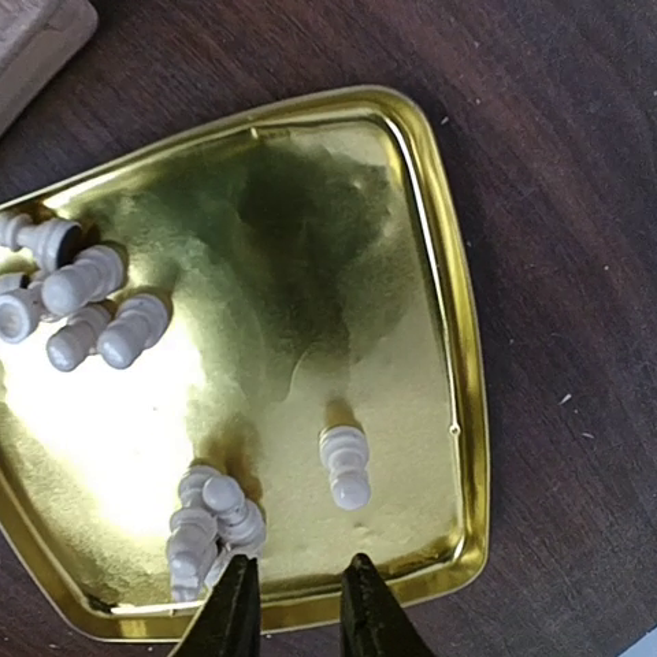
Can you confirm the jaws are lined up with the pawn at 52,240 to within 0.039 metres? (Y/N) N
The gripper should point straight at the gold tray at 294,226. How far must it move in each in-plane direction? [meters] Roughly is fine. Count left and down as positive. [0.00, -0.06]
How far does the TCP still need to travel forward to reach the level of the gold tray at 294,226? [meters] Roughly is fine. 0.07
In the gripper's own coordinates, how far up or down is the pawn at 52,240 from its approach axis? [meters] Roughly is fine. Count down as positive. -0.06
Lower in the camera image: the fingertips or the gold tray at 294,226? the fingertips
